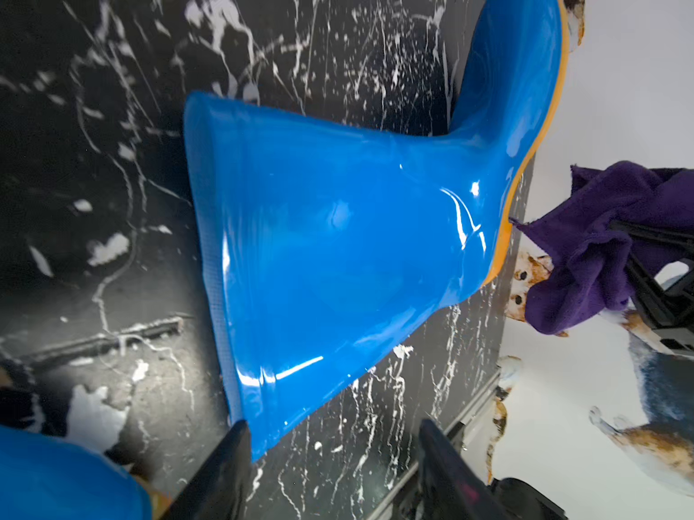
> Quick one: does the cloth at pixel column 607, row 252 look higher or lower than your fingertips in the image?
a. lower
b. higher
b. higher
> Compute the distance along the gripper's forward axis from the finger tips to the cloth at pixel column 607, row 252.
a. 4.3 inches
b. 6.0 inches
b. 6.0 inches
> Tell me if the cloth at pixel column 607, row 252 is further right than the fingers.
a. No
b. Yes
b. Yes
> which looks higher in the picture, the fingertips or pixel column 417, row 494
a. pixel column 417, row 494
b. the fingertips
b. the fingertips
